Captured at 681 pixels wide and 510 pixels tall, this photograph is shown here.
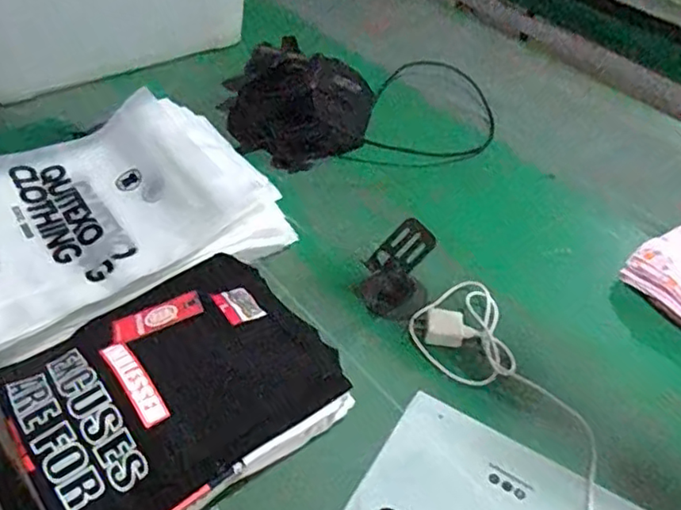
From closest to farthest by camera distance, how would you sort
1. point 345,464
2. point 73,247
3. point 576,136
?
point 345,464
point 73,247
point 576,136

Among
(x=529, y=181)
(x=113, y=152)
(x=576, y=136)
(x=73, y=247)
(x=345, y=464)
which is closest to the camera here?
(x=345, y=464)

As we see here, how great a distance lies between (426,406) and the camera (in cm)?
66.9

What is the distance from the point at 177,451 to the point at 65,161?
0.50m

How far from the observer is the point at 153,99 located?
90.1cm

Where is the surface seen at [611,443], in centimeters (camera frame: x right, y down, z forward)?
(33.7, 23.5, 76.6)

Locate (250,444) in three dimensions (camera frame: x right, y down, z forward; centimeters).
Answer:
(-8.2, 17.4, 56.6)

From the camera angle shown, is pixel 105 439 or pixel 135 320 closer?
pixel 105 439

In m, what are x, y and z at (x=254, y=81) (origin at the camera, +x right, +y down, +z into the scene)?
(-0.146, -0.295, 1.044)

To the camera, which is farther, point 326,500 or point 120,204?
point 120,204

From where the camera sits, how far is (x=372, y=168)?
1.02m

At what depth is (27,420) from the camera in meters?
0.54

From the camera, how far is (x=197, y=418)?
55.6 cm

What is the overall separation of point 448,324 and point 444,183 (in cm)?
33.5

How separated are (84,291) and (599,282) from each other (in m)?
0.66

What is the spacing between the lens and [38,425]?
0.53 meters

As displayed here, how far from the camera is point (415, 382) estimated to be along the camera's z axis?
692 mm

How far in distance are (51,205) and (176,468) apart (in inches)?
17.08

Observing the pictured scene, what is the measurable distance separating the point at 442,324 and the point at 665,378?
286 millimetres

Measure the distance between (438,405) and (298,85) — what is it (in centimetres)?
61.4

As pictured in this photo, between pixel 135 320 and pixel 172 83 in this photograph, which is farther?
pixel 172 83

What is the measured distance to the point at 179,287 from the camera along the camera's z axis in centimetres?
66.8

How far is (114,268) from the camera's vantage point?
72.6 centimetres
